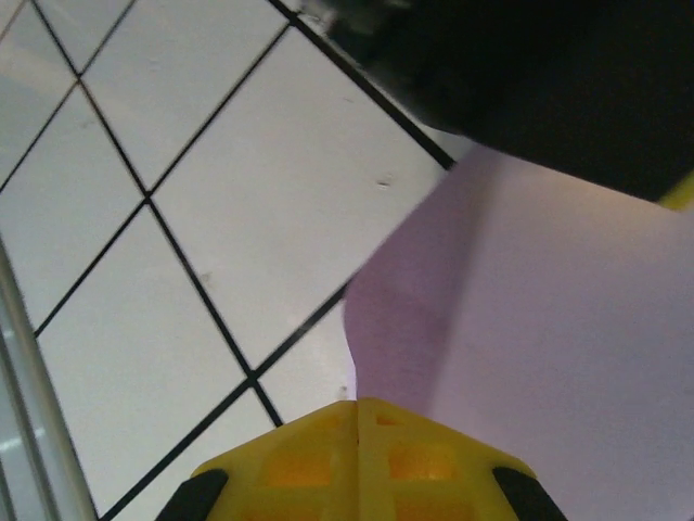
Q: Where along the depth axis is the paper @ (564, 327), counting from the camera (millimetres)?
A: Estimated at 114 mm.
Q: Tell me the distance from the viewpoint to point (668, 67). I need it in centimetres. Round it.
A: About 6 cm.
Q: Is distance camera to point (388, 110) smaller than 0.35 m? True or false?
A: True
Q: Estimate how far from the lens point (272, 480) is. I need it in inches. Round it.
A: Somewhere near 3 in.
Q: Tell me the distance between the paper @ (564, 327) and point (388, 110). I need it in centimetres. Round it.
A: About 9 cm, straight-line.
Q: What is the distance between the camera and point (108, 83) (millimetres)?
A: I'd estimate 222 mm.
